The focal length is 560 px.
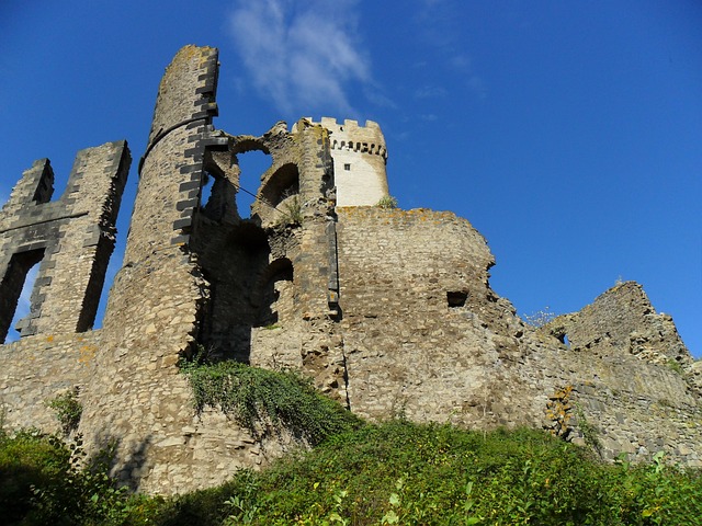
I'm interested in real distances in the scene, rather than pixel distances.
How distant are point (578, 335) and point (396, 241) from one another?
28.2 ft

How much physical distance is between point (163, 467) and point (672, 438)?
11.4 meters

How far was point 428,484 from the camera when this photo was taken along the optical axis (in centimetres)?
686

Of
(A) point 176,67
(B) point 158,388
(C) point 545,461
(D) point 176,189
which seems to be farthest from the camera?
(A) point 176,67

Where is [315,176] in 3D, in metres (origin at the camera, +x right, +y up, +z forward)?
(-0.90, 2.18, 14.24)

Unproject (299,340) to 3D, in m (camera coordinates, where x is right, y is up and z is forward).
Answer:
(-1.02, -1.55, 11.30)

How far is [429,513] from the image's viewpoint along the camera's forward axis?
562 centimetres

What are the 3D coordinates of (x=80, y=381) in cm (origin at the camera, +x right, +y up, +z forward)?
(-516, -227, 1073)

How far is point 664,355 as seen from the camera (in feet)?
50.8

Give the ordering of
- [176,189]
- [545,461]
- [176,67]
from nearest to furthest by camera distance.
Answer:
[545,461], [176,189], [176,67]

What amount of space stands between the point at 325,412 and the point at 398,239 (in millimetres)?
5311

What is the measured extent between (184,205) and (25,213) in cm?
735

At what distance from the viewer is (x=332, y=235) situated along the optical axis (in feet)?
42.9

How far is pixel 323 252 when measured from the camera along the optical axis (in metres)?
12.7

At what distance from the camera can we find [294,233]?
13344 millimetres

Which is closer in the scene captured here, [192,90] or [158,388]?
[158,388]

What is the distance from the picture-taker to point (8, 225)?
15.4 meters

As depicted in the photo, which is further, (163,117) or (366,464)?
(163,117)

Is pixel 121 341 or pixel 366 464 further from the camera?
pixel 121 341

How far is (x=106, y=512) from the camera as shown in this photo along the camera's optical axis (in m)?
6.43

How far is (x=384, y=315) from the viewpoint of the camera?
12.0m

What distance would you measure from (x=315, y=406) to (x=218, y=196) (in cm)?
892

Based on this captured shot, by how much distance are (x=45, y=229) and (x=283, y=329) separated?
762cm
